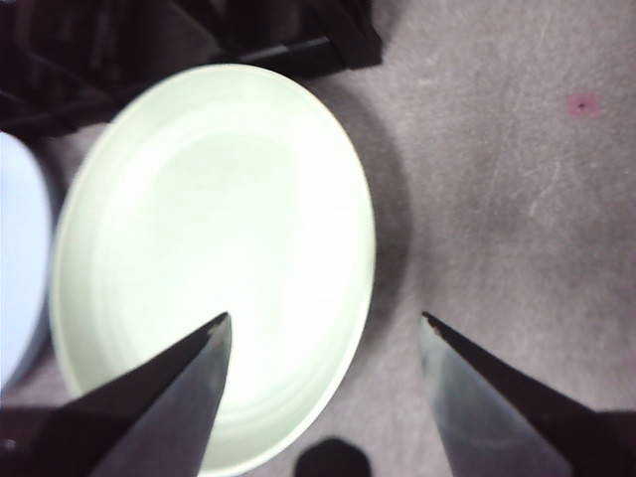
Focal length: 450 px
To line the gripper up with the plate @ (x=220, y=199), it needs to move 61 mm to the left.
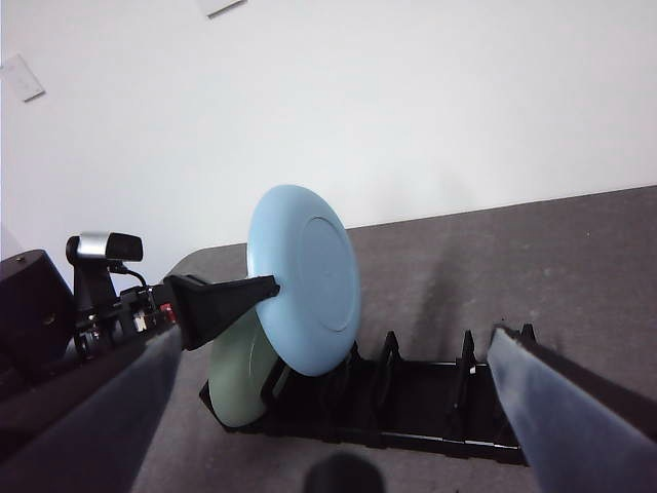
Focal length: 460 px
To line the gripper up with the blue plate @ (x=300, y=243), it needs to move 34 mm to the left.
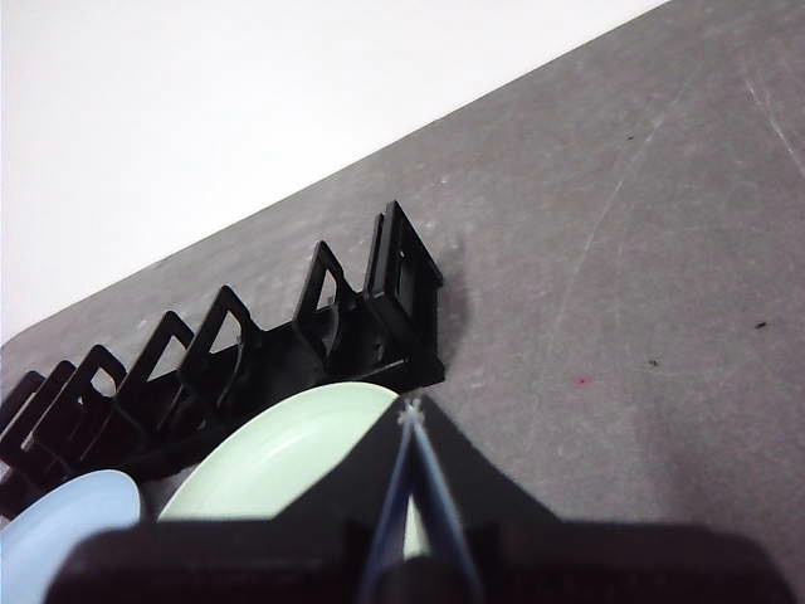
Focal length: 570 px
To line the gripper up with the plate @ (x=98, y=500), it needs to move 232 mm to the left.
